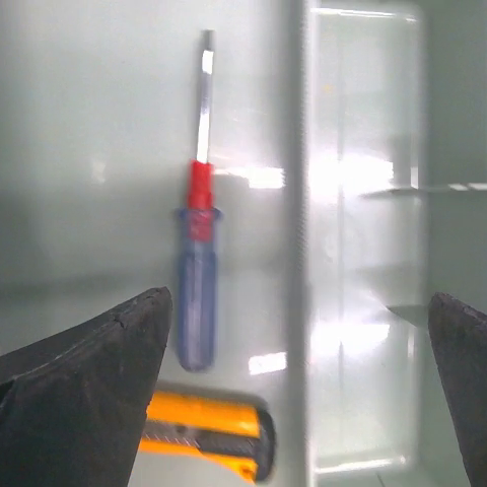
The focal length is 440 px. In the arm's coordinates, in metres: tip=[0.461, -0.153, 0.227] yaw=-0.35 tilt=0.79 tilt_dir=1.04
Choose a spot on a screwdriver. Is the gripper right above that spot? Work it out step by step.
Screwdriver: at (199, 264)
Where the gripper would land: (272, 267)
Gap right in the picture ≈ -0.036 m
Gap up in the picture ≈ 0.003 m
Picture right, in the arm's axes = (cos(yaw), sin(yaw)) = (cos(-0.35), sin(-0.35)) = (0.939, -0.343)
Picture up, in the arm's axes = (-sin(yaw), cos(yaw)) = (0.343, 0.939)
Move = gap right · picture right + gap up · picture up = -0.036 · (0.939, -0.343) + 0.003 · (0.343, 0.939) = (-0.033, 0.015) m
Target = tip + move = (0.461, -0.153) + (-0.033, 0.015) = (0.428, -0.138) m
Distance to move = √((-0.033)² + 0.015²) = 0.036 m
Lined up (within 0.02 m)? 0.036 ≥ 0.02, so no
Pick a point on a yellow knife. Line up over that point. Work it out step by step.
Yellow knife: at (201, 437)
Where the gripper would land: (272, 267)
Gap right in the picture ≈ -0.037 m
Gap up in the picture ≈ -0.085 m
Picture right, in the arm's axes = (cos(yaw), sin(yaw)) = (cos(-0.35), sin(-0.35)) = (0.939, -0.343)
Picture up, in the arm's axes = (-sin(yaw), cos(yaw)) = (0.343, 0.939)
Move = gap right · picture right + gap up · picture up = -0.037 · (0.939, -0.343) + (-0.085) · (0.343, 0.939) = (-0.064, -0.067) m
Target = tip + move = (0.461, -0.153) + (-0.064, -0.067) = (0.397, -0.220) m
Distance to move = √((-0.064)² + (-0.067)²) = 0.093 m
Lined up before the move (within 0.02 m)? 0.093 ≥ 0.02, so no
